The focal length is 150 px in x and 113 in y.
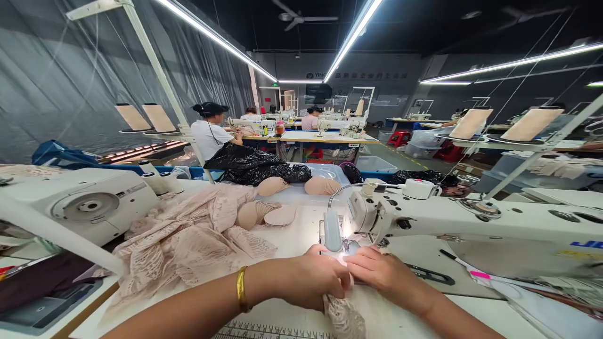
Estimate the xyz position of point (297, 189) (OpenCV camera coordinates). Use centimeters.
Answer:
(-1.5, 10.9, 58.7)

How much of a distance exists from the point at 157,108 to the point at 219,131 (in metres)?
0.88

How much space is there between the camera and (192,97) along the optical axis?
113.47 inches

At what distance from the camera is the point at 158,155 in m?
2.59

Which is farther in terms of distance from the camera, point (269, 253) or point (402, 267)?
point (269, 253)

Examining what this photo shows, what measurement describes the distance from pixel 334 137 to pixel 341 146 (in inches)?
8.25

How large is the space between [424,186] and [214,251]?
46.6cm

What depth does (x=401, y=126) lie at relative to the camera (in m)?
3.77

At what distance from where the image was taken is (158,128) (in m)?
0.48

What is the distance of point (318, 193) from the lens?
0.53m

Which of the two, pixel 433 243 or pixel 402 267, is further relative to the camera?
pixel 433 243

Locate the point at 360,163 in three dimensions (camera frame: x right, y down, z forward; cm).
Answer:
(87.3, -11.4, 213.9)

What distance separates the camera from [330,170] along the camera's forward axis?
30.15 inches

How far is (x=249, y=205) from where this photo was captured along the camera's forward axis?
44.3 centimetres

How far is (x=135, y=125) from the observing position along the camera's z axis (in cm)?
51.2

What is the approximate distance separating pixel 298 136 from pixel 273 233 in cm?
147.4

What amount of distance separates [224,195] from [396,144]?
4411mm

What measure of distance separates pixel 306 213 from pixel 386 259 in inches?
9.76

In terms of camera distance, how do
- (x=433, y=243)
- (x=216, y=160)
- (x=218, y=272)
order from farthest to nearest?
(x=216, y=160)
(x=433, y=243)
(x=218, y=272)

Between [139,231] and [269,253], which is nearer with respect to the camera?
[269,253]

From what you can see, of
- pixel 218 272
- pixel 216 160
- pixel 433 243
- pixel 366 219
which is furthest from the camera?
pixel 216 160

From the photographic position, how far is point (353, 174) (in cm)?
69.2

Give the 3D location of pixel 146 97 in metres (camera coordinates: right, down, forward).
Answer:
(-2.265, -1.402, 2.128)
